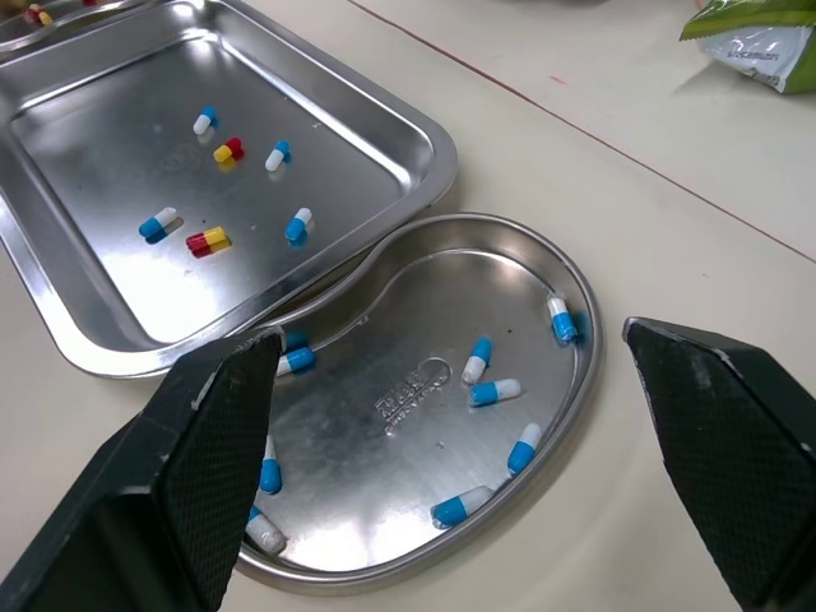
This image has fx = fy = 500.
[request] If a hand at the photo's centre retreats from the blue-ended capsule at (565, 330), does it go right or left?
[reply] left
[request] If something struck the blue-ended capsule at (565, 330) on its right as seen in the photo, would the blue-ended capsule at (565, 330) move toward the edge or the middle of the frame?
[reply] the middle
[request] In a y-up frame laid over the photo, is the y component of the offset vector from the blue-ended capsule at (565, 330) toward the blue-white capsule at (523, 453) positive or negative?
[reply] negative
